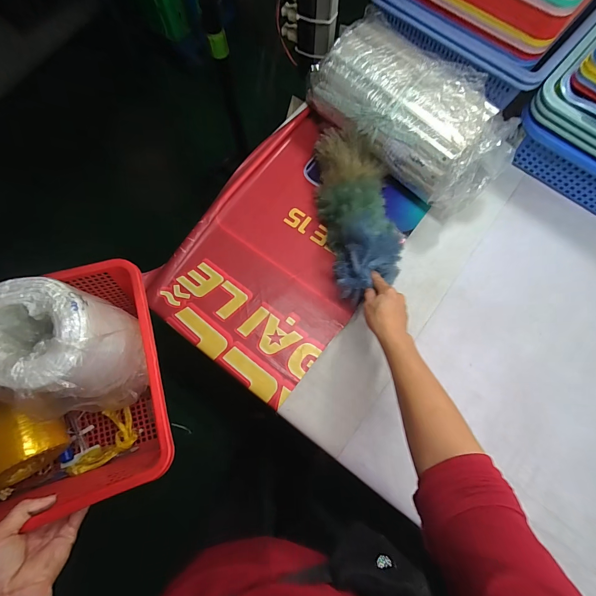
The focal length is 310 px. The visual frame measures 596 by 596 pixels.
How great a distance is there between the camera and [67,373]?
0.29m

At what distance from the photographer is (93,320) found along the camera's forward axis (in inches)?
12.63

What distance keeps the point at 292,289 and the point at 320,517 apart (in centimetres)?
73.8

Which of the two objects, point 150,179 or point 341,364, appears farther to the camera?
point 150,179

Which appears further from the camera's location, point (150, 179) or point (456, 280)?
point (150, 179)

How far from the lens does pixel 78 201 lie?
1821mm

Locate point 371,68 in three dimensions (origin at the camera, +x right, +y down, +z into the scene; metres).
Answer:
(0.130, -0.408, 0.590)

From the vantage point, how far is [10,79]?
1385mm

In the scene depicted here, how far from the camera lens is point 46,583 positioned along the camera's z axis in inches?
10.42

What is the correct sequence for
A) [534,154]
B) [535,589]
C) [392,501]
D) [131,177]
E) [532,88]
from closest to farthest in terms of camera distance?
[535,589]
[392,501]
[532,88]
[534,154]
[131,177]

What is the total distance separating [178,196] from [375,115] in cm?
180.4

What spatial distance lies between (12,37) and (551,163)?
2.01m

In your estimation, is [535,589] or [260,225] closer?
[535,589]

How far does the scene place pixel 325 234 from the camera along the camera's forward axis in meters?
0.64

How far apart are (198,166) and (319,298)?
183.1cm

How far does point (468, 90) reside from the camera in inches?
22.44

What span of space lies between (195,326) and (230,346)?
76mm

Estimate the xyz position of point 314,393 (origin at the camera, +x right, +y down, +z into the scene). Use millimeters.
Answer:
(28, 171, 549)

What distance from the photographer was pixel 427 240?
2.093 feet

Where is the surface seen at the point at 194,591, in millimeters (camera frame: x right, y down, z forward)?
(-118, 336, 337)

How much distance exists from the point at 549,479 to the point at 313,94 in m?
0.82

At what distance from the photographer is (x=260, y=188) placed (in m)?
0.67

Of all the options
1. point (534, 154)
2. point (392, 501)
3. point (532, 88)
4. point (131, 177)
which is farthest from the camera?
point (131, 177)
